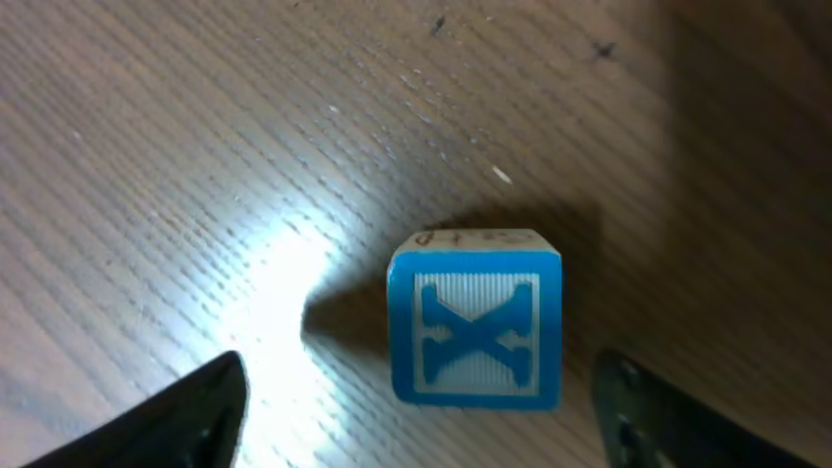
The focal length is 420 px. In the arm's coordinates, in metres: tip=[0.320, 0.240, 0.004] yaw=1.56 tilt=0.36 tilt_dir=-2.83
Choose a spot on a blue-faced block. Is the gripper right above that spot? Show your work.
Blue-faced block: pixel (475, 278)
Spot straight below the gripper: (411, 387)
Gap right in the picture ≈ 0.013 m
Gap up in the picture ≈ 0.028 m
Picture right, in the arm's axes = (cos(yaw), sin(yaw)) = (cos(1.56), sin(1.56)) = (0.011, 1.000)
Picture up, in the arm's axes = (-sin(yaw), cos(yaw)) = (-1.000, 0.011)
Move = gap right * picture right + gap up * picture up = 0.013 * (0.011, 1.000) + 0.028 * (-1.000, 0.011) = (-0.028, 0.013) m
Target = tip + move = (0.320, 0.240) + (-0.028, 0.013) = (0.292, 0.253) m
Distance to move = sqrt((-0.028)^2 + 0.013^2) = 0.031 m
Lined up (within 0.02 m)? 0.031 >= 0.02, so no
